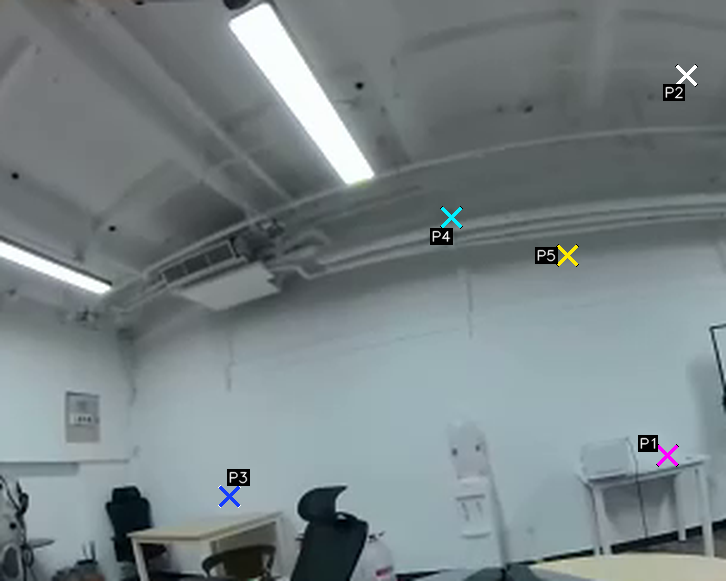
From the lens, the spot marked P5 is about 2.79 meters away.
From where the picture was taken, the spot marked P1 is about 1.80 meters away.
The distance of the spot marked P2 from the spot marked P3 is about 5.48 meters.
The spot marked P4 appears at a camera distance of 3.23 meters.
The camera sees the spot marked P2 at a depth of 2.07 meters.
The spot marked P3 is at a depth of 3.29 meters.
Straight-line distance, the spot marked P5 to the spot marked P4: 1.08 meters.
